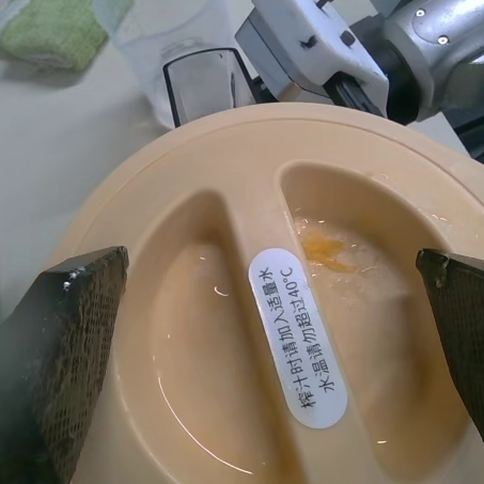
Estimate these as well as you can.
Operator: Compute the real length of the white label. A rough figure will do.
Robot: 0.04 m
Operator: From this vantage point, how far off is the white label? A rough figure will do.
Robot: 0.09 m
